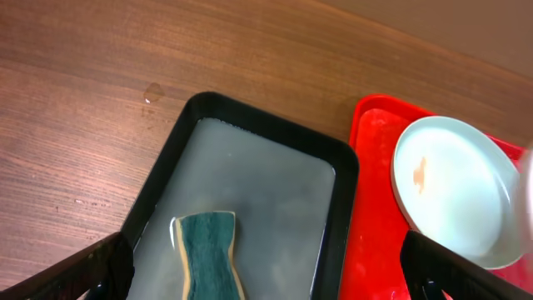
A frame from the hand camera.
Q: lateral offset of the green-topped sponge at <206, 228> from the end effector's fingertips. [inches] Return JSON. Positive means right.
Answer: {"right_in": -2.1}
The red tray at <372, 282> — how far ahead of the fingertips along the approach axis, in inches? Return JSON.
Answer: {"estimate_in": 4.6}
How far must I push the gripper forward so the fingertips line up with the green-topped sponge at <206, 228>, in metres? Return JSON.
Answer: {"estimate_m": 0.110}
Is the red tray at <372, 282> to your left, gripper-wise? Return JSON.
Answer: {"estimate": false}
